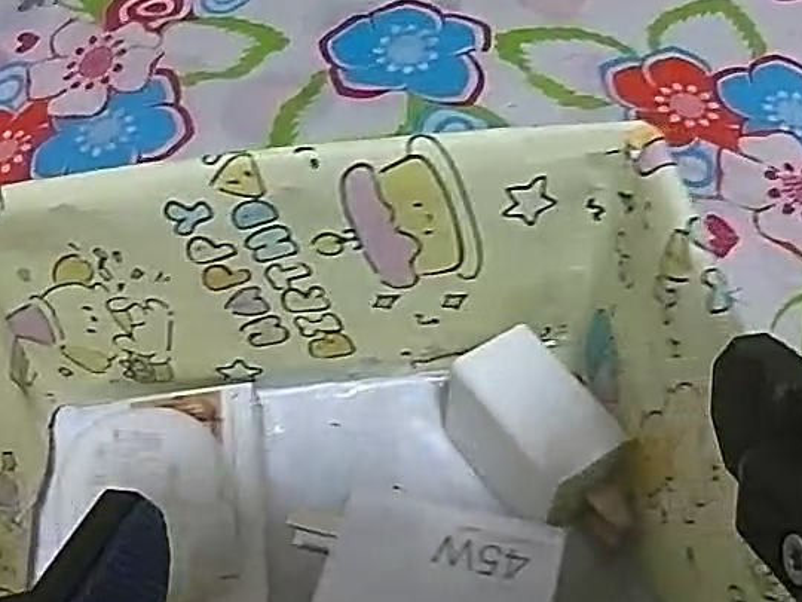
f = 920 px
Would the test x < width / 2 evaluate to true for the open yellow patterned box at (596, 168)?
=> No.
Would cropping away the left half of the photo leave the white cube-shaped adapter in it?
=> Yes.
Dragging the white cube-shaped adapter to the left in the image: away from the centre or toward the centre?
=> Toward the centre.
